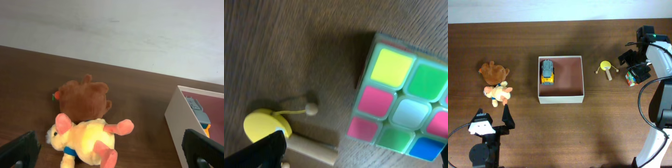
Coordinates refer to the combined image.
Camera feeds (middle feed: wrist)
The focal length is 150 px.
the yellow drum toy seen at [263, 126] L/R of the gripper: left
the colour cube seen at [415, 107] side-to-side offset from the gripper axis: right 1 in
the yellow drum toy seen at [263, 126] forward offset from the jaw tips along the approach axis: 2 in
